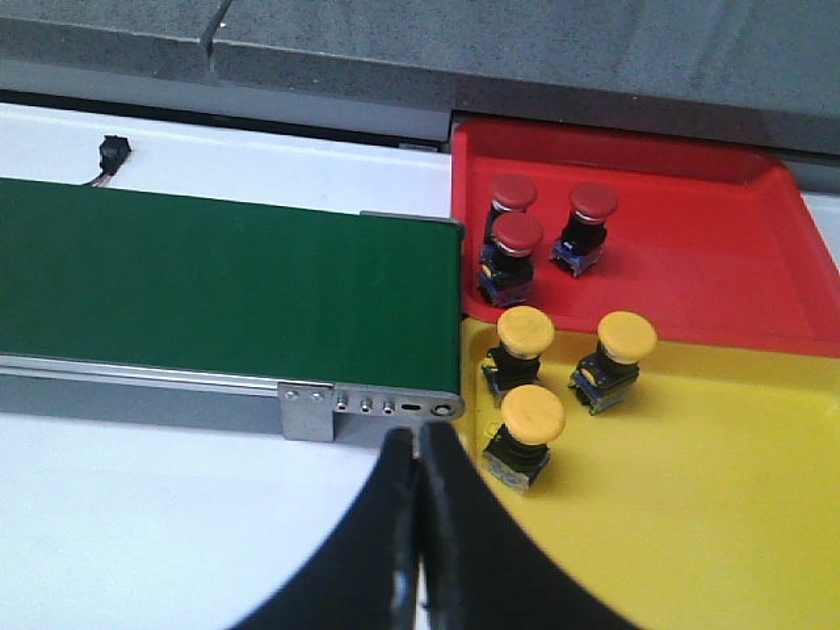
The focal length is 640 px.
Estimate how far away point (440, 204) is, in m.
0.603
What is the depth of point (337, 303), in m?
0.429
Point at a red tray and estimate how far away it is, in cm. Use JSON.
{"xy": [715, 252], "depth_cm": 59.1}
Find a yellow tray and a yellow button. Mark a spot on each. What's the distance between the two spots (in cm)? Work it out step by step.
Yellow tray: at (687, 502), depth ≈ 43.3 cm
Yellow button: at (532, 410), depth ≈ 38.2 cm
Gap across the image ≈ 13.1 cm
Depth gap = 43.3 − 38.2 = 5.1 cm
Distance = √(gap across the image² + depth gap²) = √(13.1² + 5.1²) = 14.1 cm
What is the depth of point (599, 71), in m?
0.595
